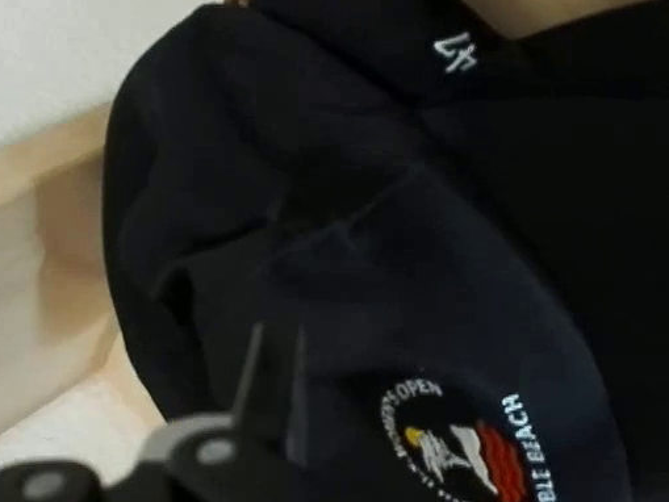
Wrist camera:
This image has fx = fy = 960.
Q: If you stretched a string from the dark cap at pixel column 384, row 300 straight to point column 480, row 497, how long would it be? Reply in plain English.
A: Straight-line distance, the dark cap at pixel column 384, row 300 to point column 480, row 497: 6.3 cm.
Q: Work out how far point column 267, row 132 is from point column 23, row 410. Use a full sentence.
A: The actual distance between point column 267, row 132 and point column 23, row 410 is close to 29.0 cm.
Q: how far apart point column 656, row 354 and point column 469, row 142
Use a full sentence.
A: distance from point column 656, row 354 to point column 469, row 142 is roughly 7.4 cm
Q: Compared with point column 23, row 410, is point column 394, row 293 closer to the camera?
A: yes
Q: How far is the dark cap at pixel column 384, row 300 from where the picture was taken? Use a full sentence.
A: Measured from the camera, the dark cap at pixel column 384, row 300 is 25.8 cm away.
Q: how far is point column 497, row 365 from point column 394, row 293 in real life
Use a full sentence.
A: Point column 394, row 293 and point column 497, row 365 are 3.3 cm apart.
